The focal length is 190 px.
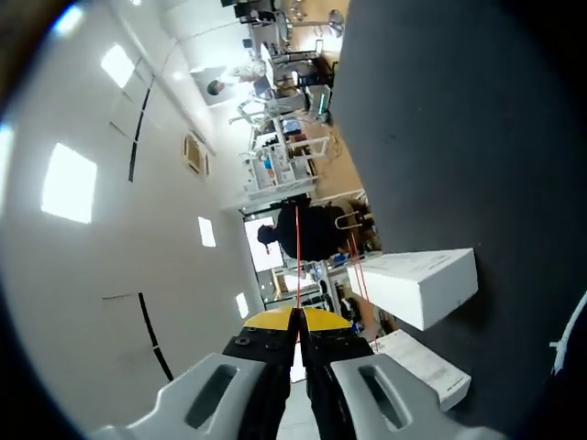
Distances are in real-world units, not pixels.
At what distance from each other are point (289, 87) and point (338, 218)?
1717mm

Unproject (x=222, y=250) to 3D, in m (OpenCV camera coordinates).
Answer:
(-1.784, 0.620, 4.277)

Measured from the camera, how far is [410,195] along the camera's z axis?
0.985ft

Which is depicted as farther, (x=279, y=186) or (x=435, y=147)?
(x=279, y=186)

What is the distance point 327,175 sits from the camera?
359.5 cm

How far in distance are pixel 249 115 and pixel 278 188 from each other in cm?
242.2

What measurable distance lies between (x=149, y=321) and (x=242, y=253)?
172.82 inches

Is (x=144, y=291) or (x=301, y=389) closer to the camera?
(x=144, y=291)

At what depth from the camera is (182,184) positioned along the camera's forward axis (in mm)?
2925

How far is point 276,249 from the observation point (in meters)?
2.281

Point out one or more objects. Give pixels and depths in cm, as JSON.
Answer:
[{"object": "block", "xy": [423, 285], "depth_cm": 16.4}]

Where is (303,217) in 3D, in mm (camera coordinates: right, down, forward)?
(41, -57, 1664)

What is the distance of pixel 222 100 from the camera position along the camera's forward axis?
15.483ft

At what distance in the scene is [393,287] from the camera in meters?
0.219

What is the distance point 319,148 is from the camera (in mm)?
3491

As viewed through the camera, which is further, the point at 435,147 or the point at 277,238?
the point at 277,238

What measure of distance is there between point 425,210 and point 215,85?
306.7cm

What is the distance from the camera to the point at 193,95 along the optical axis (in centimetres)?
361.5
